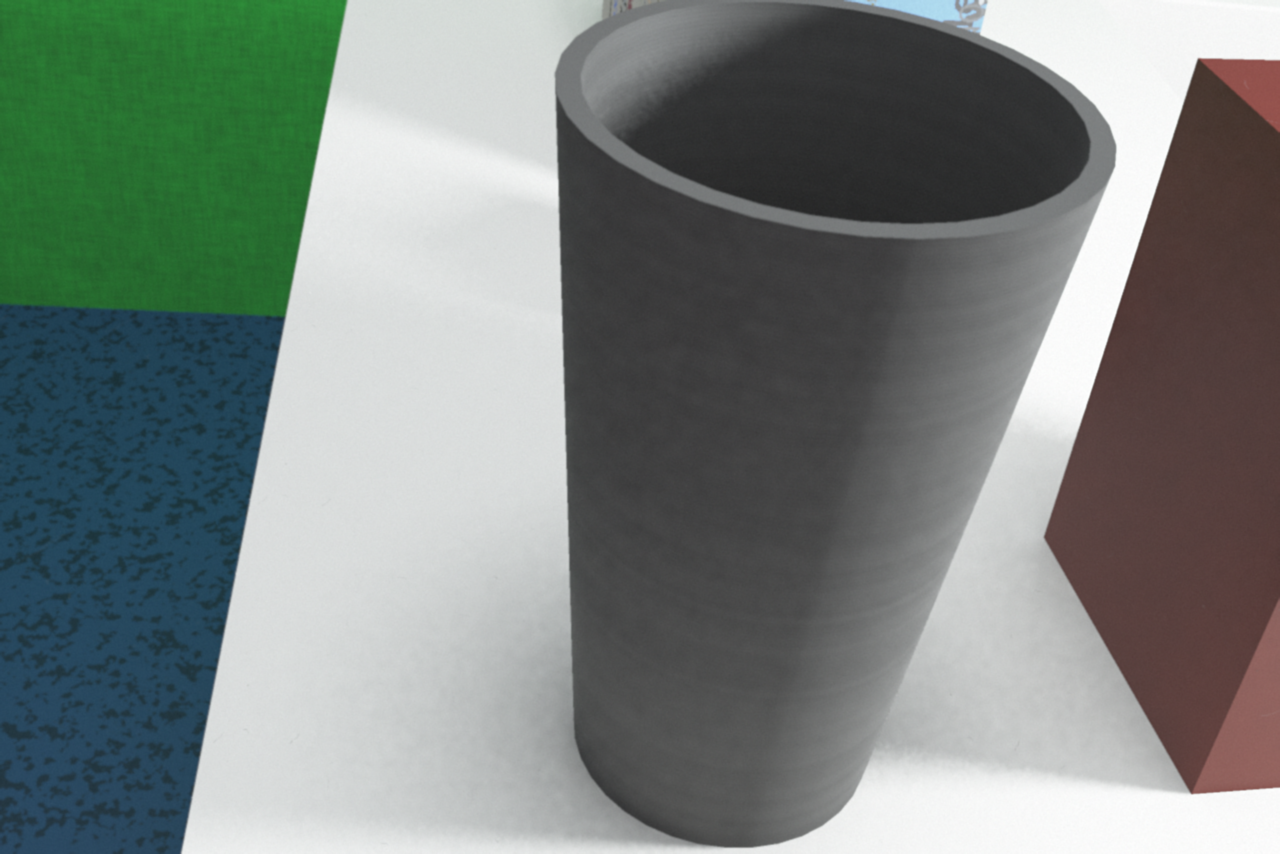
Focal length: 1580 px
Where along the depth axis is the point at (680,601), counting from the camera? 197 mm
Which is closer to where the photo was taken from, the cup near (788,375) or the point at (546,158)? the cup near (788,375)
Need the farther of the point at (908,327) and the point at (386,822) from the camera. the point at (386,822)
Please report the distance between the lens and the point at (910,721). 251 mm
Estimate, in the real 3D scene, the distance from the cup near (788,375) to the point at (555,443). 136 mm
